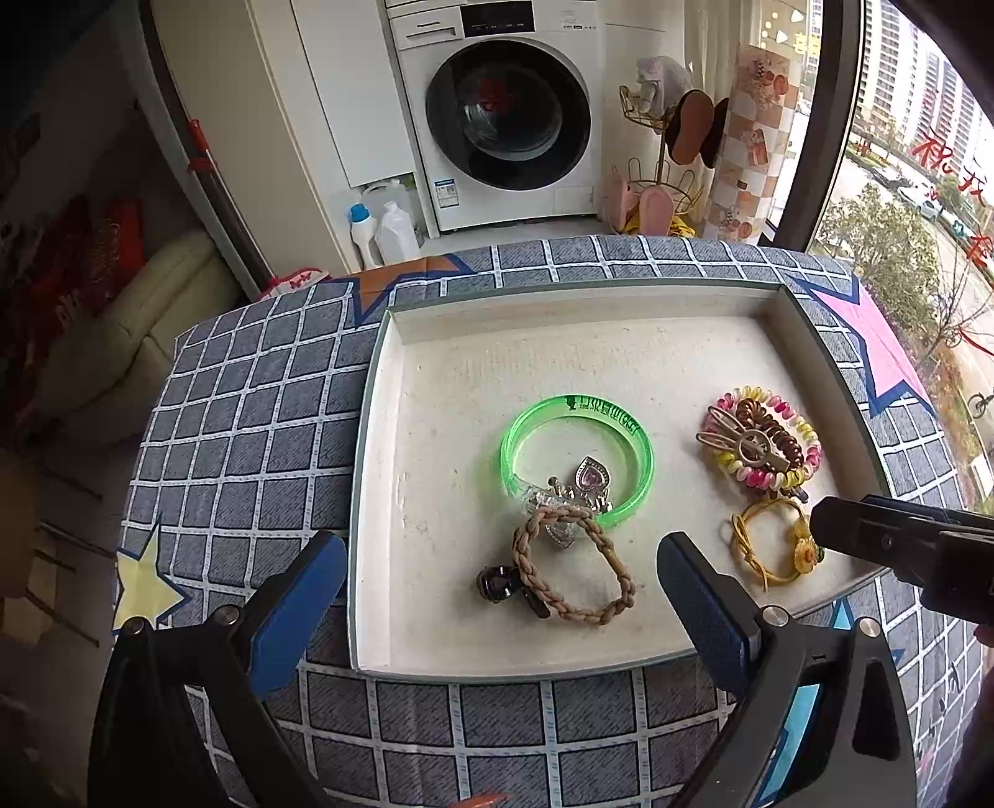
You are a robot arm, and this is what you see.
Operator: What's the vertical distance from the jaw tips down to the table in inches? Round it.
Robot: 2 inches.
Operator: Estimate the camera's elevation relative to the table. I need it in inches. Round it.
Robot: 7 inches.
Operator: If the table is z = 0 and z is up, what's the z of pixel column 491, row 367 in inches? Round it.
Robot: 0 inches.
